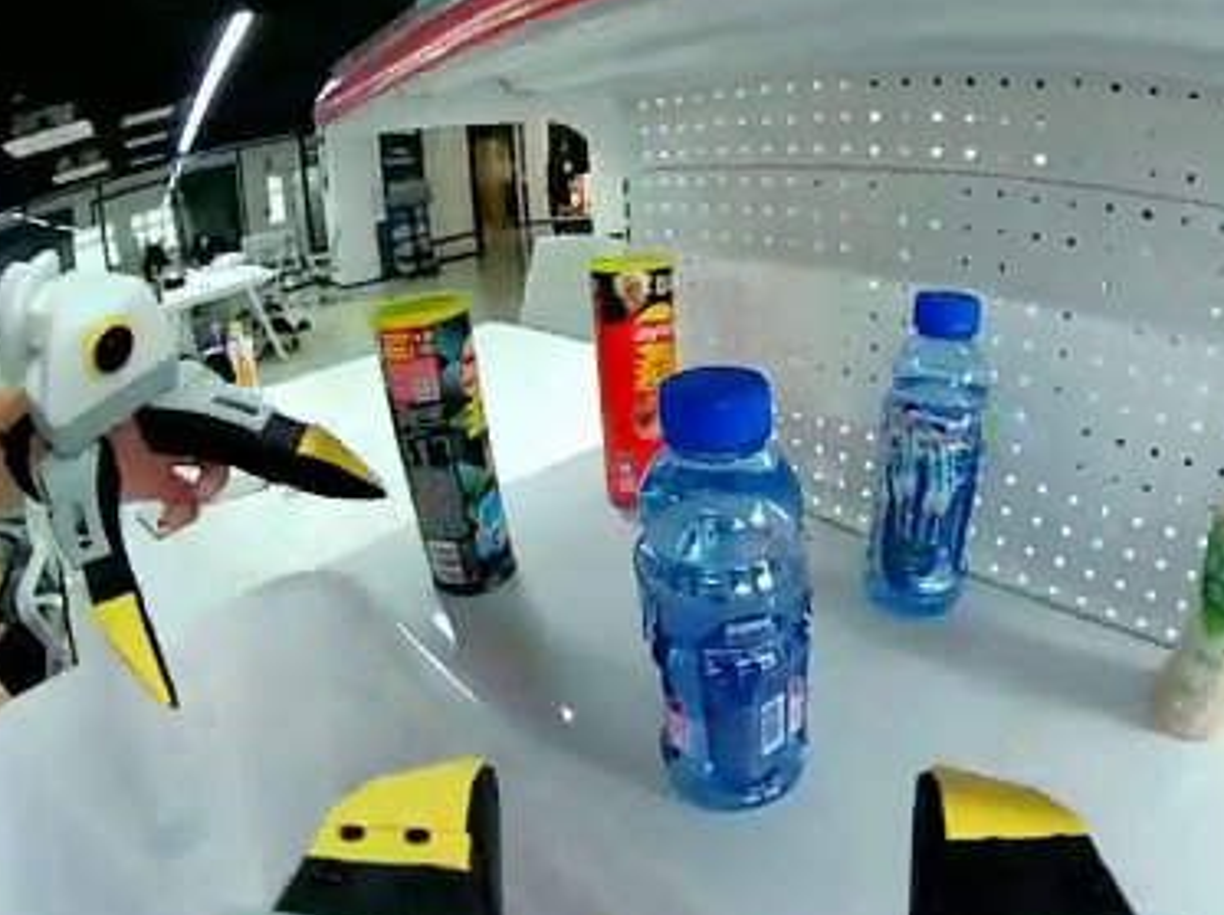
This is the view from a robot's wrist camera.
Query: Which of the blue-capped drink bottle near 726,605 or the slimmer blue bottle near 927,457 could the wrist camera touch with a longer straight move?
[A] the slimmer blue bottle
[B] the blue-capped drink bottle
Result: A
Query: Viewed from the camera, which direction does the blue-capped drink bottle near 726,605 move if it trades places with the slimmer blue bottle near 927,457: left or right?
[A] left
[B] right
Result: B
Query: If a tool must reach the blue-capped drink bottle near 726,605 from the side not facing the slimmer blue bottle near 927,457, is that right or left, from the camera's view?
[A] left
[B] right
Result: A
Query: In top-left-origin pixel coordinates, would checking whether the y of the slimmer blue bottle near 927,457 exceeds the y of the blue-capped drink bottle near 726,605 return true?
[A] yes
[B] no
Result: B
